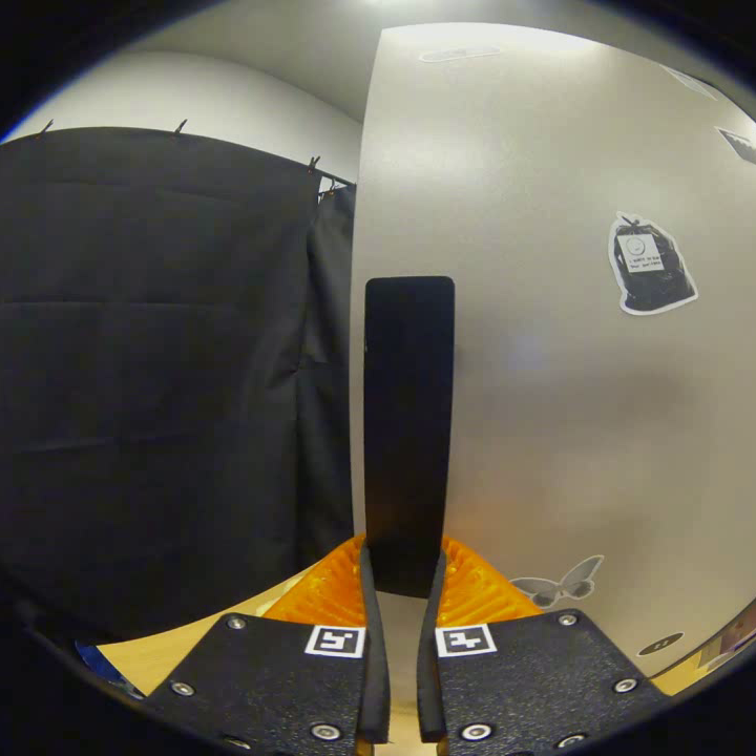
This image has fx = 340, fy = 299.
(1) What's the distance from my viewpoint to the handle?
Solution: I'd say 0.123 m.
(2) open gripper how much for the handle?
Solution: Roughly 0.032 m.
